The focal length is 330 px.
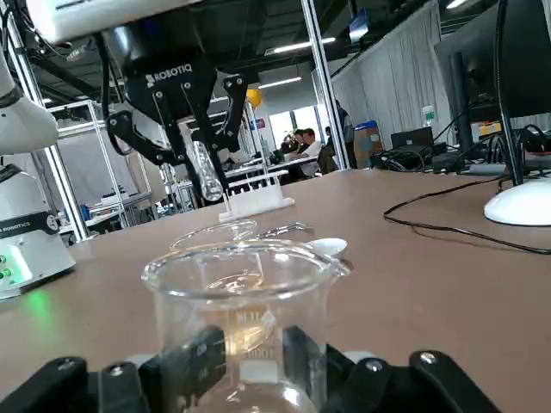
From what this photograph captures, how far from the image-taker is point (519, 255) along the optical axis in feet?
1.091

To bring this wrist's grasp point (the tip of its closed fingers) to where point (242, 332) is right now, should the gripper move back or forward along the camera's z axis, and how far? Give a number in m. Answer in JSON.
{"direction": "back", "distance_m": 0.042}

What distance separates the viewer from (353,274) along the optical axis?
1.252 feet

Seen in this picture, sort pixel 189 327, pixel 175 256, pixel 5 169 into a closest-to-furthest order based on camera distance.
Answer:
pixel 189 327, pixel 175 256, pixel 5 169

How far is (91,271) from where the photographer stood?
734 mm

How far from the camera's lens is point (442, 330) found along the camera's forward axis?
246 mm

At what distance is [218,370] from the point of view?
0.116 metres

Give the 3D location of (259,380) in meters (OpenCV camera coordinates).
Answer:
(-0.006, 0.062, 0.118)

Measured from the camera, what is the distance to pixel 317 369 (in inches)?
4.17

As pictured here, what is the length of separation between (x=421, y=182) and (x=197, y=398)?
80.3 cm

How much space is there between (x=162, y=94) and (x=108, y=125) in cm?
7.1

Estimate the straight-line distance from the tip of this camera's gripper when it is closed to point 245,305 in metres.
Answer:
0.049

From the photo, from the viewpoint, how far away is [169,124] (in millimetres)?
295

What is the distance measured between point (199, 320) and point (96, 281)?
622 mm

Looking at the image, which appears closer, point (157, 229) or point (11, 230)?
point (11, 230)

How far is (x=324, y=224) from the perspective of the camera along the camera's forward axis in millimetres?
632

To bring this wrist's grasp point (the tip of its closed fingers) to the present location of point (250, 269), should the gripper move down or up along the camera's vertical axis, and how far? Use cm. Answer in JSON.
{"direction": "up", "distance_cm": 2.5}

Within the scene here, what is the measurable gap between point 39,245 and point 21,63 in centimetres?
94.5

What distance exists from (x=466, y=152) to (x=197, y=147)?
3.174ft

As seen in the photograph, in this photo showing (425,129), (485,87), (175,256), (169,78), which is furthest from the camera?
(425,129)

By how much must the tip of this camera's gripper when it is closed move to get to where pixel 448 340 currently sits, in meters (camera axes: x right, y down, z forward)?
(0.130, 0.039, 0.079)

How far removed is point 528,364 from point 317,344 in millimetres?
162

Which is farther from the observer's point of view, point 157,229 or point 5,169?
point 157,229

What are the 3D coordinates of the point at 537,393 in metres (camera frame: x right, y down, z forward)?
(0.139, 0.099, 0.178)

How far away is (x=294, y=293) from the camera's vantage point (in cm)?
11.3

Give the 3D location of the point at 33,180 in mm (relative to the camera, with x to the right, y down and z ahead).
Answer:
(-545, -62, 739)
